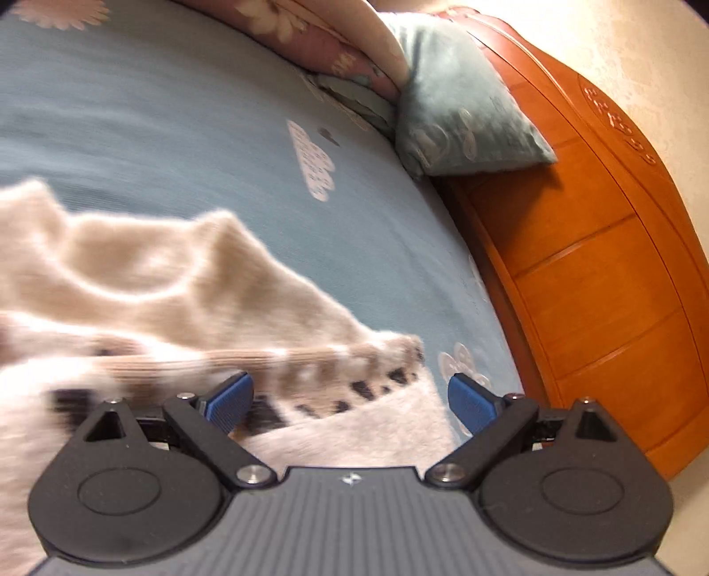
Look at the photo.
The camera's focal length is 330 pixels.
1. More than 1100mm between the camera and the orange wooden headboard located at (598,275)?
no
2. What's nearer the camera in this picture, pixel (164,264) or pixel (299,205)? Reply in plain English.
Pixel (164,264) is closer to the camera.
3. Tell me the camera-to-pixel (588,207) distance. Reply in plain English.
The camera is 625mm from pixel (588,207).
